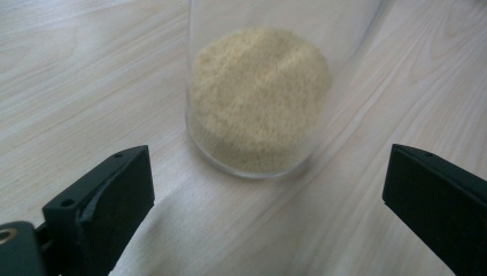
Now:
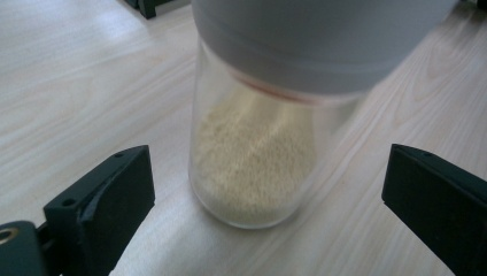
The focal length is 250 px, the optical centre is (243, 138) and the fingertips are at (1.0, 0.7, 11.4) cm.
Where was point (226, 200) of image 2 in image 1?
[229, 138]
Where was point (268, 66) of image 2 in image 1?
out of view
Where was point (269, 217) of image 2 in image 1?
[277, 161]
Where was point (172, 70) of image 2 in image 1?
[168, 22]
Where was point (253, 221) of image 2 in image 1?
[259, 166]
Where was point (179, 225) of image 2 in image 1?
[176, 180]
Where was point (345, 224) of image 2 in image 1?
[359, 181]
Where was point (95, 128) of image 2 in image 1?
[83, 77]
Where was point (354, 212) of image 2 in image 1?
[369, 168]
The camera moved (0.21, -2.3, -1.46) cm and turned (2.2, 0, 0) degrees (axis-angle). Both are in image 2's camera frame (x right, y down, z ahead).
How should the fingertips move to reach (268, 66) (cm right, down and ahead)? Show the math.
In image 1: out of view, so can't triangulate
Estimated depth ≈ 9.1 cm
Right of the camera = (x - centre x) * depth / focal length = (268 - 243) * 9.1 / 250 = 0.9 cm
Down from the camera = (y - centre y) * depth / focal length = (66 - 138) * 9.1 / 250 = -2.6 cm
Offset = (right, down, depth) - fingertips = (0.9, -2.6, 9.1) - (1.0, 0.7, 11.4) = (-0.1, -3.3, -2.3) cm
Between the fingers? no
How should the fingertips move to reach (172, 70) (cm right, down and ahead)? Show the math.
In image 1: (168, 22)
Lens distortion: small
Corrected for the turn = (168, 22) rotated by (-2.2, 0, 0) degrees = (169, 33)
Disparity in y = 33 - 70 = -37 px
Pixels from centre = 33 - 138 = -105 px
Depth = (focal length * move down - pixels from centre * move ahead) / disparity = (250 * (-2.3) - (-105) * (-1.46)) / (-37) = (-575 - 153.3) / (-37) = -728.3 / (-37) = 19.7 cm
Right of the camera = (x - centre x) * depth / focal length = (172 - 243) * 19.7 / 250 = -5.6 cm
Down from the camera = (y - centre y) * depth / focal length = (70 - 138) * 19.7 / 250 = -5.4 cm
Offset = (right, down, depth) - fingertips = (-5.6, -5.4, 19.7) - (1.0, 0.7, 11.4) = (-6.6, -6.1, 8.3) cm
Between the fingers? no
